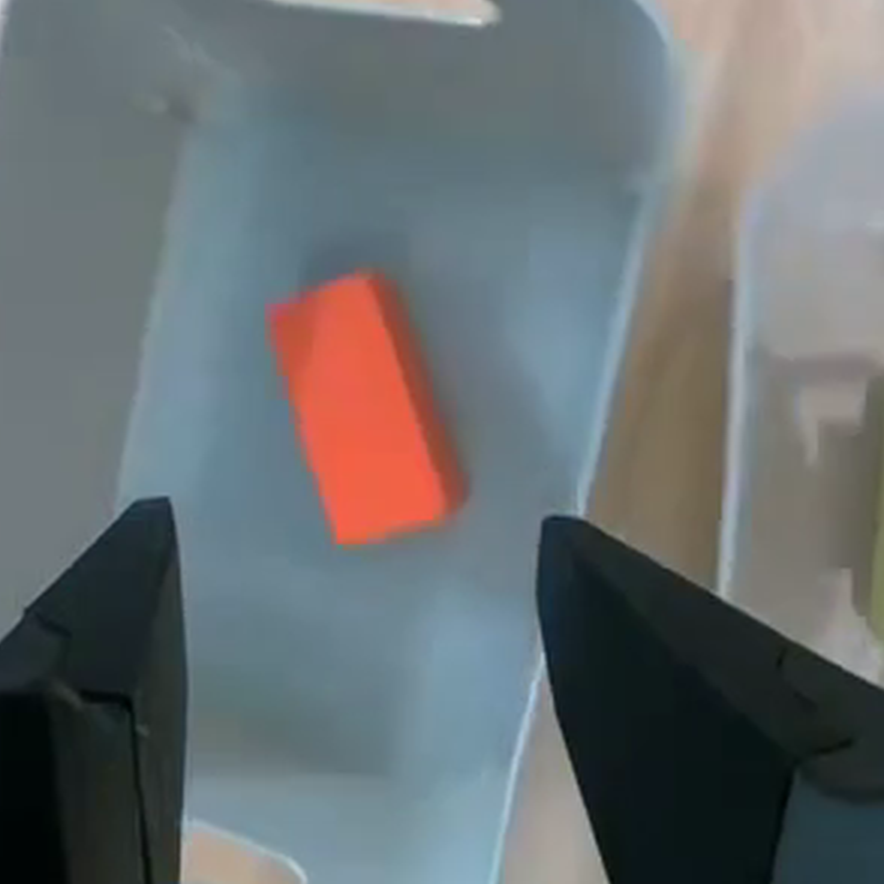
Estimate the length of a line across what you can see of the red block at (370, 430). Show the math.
Physical span ≈ 6.3 cm
Edge pixels: (320, 283), (406, 533)
Apparent span = √((406 − 320)² + (533 − 283)²) = 264 px
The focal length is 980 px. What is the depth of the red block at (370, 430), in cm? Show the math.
Distance from the camera = focal length × physical span / apparent span = 980 × 6.3 / 264 = 23.4 cm
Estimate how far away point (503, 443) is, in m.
0.250
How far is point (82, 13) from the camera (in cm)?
21.6
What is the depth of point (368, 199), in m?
0.260
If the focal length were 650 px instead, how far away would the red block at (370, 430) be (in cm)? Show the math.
Distance from the camera = focal length × physical span / apparent span = 650 × 6.3 / 264 = 15.5 cm
